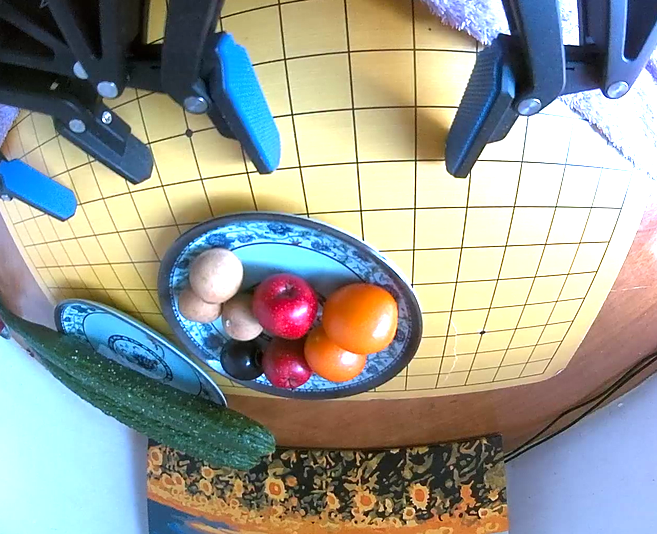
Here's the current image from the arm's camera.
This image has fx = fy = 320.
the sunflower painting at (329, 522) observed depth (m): 0.292
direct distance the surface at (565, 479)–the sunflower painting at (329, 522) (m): 0.305
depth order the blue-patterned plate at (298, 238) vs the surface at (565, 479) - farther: surface at (565, 479)
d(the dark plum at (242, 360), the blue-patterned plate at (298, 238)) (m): 0.088
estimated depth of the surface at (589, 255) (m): 0.138
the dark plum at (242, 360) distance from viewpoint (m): 0.182
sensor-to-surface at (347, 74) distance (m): 0.102
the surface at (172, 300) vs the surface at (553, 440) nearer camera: surface at (172, 300)
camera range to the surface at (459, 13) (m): 0.074
